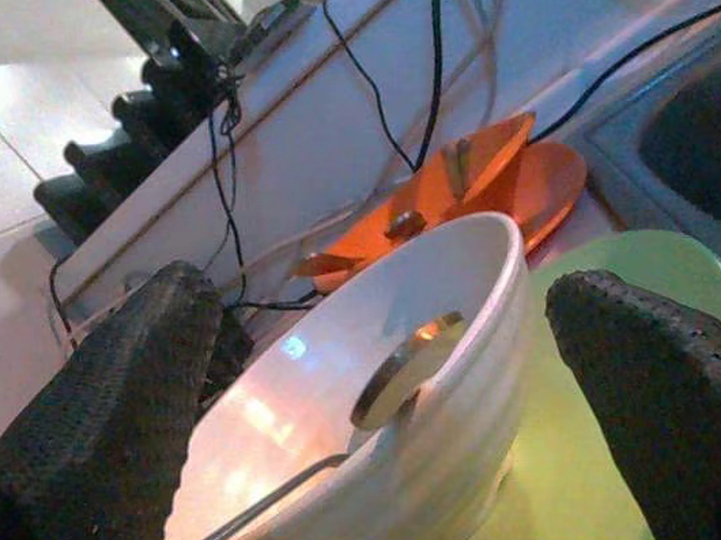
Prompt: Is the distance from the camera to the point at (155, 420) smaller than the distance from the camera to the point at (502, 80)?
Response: Yes.

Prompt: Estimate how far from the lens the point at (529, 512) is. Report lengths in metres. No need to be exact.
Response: 0.16 m.

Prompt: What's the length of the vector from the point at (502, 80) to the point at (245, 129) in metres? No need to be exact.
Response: 0.26 m.

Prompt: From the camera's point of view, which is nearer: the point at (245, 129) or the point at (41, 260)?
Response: The point at (245, 129).

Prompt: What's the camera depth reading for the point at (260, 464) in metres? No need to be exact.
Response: 0.23 m.

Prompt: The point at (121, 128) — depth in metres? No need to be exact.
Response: 0.71 m.

